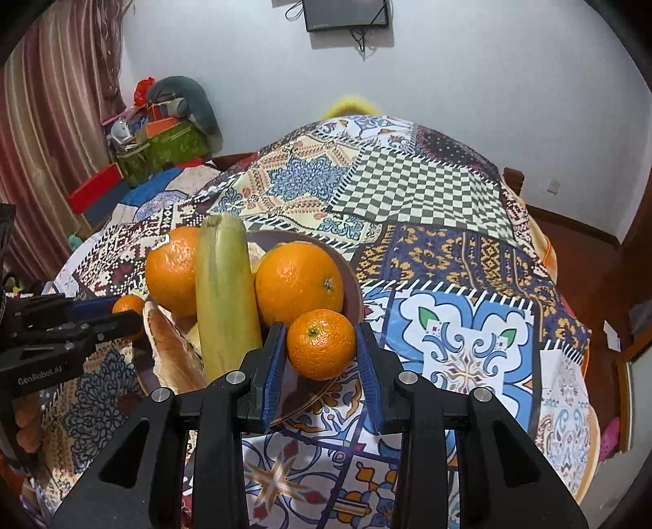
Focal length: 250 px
Q: Is a patchwork cloth in the frame? Write 1 for yes and 0 for no.
A: 1
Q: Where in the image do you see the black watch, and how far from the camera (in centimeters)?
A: not found
Q: Is pixel (378, 145) more in the foreground than the large orange seen at (300, 283)? Write 1 for yes and 0 for no.
A: 0
